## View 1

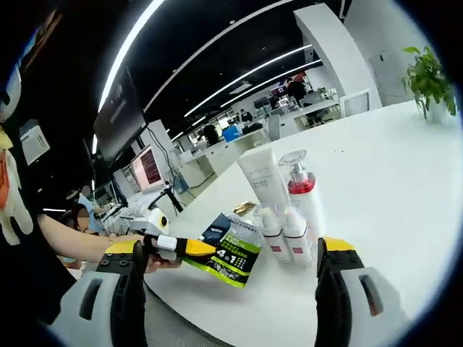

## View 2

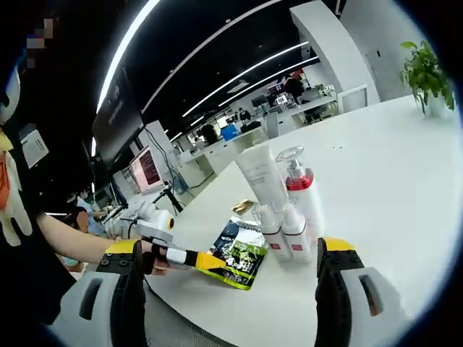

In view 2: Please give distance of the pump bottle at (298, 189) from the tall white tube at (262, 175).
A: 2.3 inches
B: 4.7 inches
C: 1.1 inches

A

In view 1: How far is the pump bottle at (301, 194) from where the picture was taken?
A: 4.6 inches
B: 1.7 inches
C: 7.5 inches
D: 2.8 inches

C

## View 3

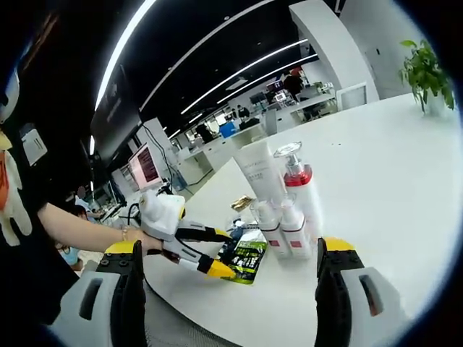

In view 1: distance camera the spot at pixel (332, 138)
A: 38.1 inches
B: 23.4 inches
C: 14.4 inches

B

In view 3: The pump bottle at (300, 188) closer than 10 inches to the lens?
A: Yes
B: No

A

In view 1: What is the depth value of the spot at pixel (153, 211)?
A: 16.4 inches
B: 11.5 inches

B

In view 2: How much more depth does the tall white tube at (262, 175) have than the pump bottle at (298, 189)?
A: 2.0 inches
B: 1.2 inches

B

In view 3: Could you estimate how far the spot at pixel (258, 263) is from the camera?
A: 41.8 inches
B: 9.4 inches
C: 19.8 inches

B

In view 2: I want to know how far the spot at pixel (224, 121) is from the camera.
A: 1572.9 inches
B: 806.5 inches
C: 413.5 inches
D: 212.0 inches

D

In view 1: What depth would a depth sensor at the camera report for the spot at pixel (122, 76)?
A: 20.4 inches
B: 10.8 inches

A

